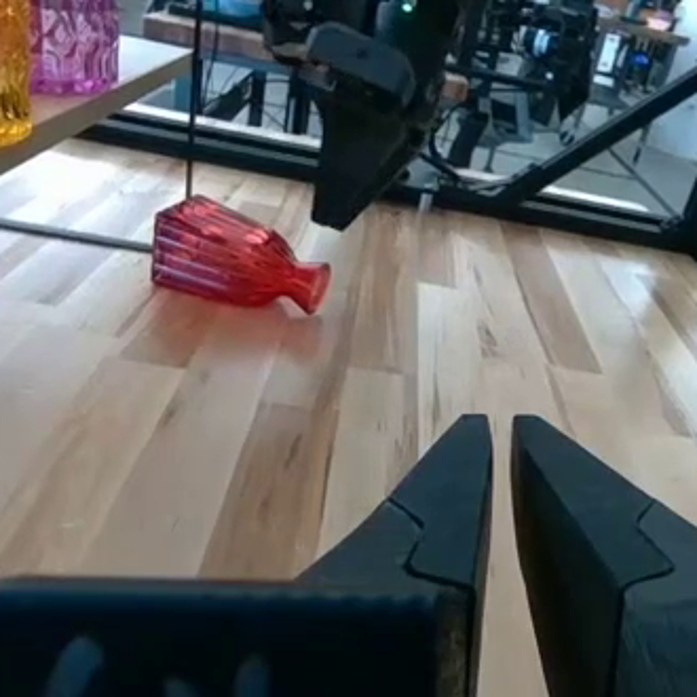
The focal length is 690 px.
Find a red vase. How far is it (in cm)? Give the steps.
Location: (222, 256)
Endpoints: (154, 233), (327, 281)
Size in the image = √((327 − 154)² + (281 − 233)²) = 180 px
Physical size ≈ 11.6 cm
Depth = focal length × physical size ÷ size in the image = 690 × 11.6 ÷ 180 = 44.5 cm
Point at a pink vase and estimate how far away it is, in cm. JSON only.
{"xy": [72, 26], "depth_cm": 28.1}
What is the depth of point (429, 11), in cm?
39.2
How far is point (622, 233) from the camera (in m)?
0.771
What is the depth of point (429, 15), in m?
0.393
